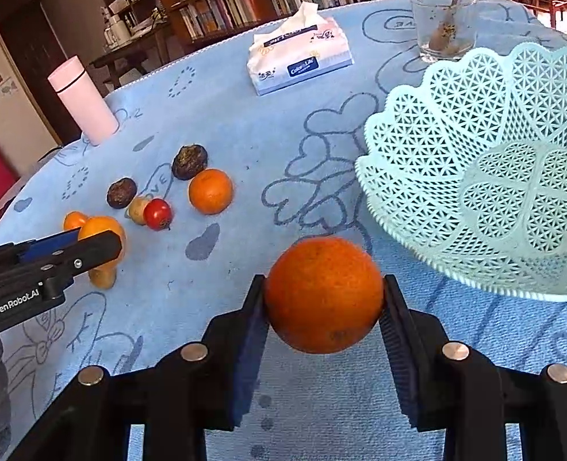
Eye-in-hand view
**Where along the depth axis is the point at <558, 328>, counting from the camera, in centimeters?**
13.7 centimeters

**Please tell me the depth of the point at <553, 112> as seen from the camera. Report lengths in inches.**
7.8 inches

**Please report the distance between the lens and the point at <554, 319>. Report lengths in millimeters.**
141 millimeters

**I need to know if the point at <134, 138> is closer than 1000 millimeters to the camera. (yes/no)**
yes

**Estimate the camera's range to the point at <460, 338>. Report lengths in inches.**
6.3 inches

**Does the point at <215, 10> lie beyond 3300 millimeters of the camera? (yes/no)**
no

